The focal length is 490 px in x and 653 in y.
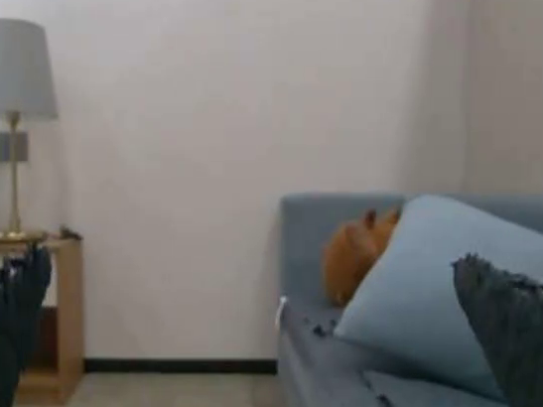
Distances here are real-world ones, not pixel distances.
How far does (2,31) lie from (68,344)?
87.2cm

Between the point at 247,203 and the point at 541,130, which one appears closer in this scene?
the point at 541,130

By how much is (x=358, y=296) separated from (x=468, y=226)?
0.29 metres

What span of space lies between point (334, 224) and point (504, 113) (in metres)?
0.67

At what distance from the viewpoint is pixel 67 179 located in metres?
1.97

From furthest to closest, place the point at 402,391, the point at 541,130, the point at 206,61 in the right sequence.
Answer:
1. the point at 206,61
2. the point at 541,130
3. the point at 402,391

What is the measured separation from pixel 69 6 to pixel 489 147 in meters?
1.71

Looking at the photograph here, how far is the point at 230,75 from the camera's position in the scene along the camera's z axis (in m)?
2.05

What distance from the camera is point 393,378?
37.58 inches

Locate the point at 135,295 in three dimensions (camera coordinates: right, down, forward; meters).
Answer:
(-0.578, 0.292, 1.995)

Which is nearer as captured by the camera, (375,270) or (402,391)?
(402,391)

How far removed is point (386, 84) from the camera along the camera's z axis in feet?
6.98

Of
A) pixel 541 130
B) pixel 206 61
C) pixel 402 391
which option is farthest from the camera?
pixel 206 61

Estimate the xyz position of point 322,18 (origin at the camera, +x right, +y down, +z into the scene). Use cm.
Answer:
(19.7, -56.3, 209.3)

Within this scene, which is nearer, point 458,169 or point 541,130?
point 541,130

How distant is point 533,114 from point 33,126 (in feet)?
6.12

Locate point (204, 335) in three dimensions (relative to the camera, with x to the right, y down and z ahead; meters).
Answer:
(-0.285, 0.422, 2.030)

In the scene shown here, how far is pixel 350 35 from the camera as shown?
2.11 metres

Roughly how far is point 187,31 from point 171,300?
84.0 cm

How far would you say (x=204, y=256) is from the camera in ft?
6.68

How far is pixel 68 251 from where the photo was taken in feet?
5.75

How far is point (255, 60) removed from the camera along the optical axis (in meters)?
2.06

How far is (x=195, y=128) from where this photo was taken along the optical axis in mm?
2033
